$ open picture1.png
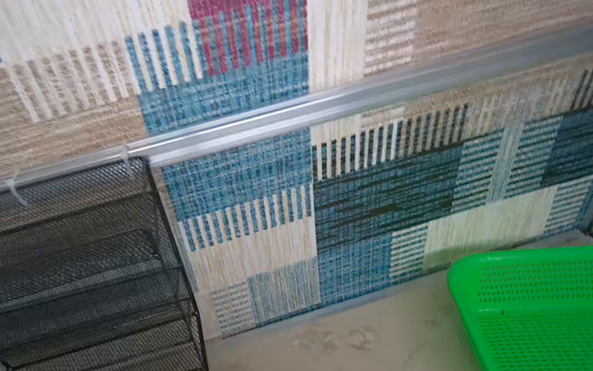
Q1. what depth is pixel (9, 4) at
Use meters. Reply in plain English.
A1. Depth: 0.33m.

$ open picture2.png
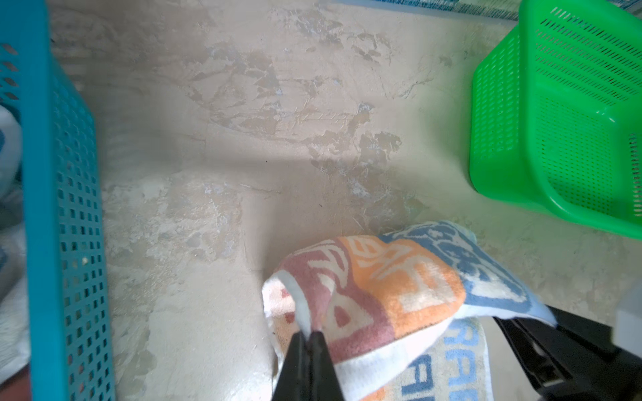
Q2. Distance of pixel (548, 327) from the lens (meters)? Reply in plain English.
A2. The depth is 0.16m.

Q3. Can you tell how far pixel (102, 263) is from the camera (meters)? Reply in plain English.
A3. I'd say 0.20m.

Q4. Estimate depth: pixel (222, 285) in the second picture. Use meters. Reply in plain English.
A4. 0.23m or so.

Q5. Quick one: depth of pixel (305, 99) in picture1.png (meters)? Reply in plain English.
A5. Close to 0.47m.

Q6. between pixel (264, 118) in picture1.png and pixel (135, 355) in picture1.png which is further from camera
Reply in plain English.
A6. Pixel (135, 355) in picture1.png is more distant.

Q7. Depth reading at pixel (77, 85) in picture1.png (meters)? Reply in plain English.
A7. 0.38m from the camera.

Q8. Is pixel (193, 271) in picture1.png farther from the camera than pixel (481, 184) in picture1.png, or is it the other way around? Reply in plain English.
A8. It's pixel (481, 184) in picture1.png.

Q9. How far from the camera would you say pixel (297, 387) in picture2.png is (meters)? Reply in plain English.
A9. Roughly 0.06m from the viewpoint.

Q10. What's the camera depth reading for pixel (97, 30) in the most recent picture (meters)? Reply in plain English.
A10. I'd estimate 0.23m.

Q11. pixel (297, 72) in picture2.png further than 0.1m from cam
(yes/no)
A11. Yes

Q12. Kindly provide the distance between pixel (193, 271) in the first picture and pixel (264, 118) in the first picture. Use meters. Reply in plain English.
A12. Roughly 0.28m.

